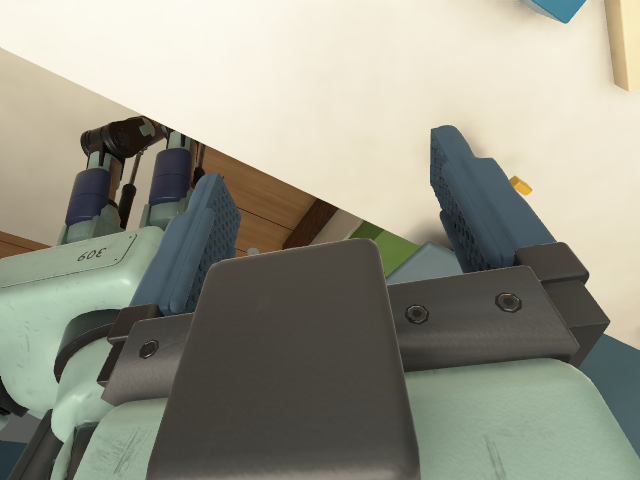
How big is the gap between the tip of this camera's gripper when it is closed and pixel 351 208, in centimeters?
32.1

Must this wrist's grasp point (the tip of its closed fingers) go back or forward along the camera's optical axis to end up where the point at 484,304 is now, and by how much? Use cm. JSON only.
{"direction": "back", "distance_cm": 8.9}

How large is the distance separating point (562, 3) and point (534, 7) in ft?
0.090

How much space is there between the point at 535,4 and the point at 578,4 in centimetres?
3.3

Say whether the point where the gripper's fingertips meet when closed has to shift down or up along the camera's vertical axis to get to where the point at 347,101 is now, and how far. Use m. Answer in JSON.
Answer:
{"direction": "up", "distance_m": 0.125}

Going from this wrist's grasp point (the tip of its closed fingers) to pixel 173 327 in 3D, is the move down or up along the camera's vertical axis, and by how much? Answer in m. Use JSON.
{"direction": "down", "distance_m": 0.051}

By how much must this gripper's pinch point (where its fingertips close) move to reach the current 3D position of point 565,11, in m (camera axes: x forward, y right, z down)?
(0.117, 0.200, -0.159)

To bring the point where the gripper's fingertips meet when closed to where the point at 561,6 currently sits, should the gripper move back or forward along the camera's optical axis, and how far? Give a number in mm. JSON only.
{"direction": "forward", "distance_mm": 115}

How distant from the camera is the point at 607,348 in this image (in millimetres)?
1132

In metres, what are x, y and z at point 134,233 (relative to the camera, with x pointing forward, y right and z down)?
(0.413, -0.232, -0.008)

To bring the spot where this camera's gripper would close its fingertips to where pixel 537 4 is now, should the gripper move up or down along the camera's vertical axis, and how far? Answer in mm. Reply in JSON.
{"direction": "up", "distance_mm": 163}

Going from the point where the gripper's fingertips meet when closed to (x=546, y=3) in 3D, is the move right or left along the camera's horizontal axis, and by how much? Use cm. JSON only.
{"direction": "right", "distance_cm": 18.1}

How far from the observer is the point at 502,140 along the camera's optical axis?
40.7cm

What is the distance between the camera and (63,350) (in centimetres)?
36.5

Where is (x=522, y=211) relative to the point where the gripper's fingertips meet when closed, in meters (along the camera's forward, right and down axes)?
(-0.061, 0.055, 0.022)

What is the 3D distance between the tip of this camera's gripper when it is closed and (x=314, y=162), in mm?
273

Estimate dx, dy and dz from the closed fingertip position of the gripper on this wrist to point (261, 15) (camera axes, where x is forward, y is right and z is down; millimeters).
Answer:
(154, -58, -181)

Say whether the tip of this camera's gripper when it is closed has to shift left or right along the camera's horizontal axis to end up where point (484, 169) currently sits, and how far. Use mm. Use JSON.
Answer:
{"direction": "right", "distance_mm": 52}

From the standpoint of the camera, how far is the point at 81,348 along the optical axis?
36.2 cm
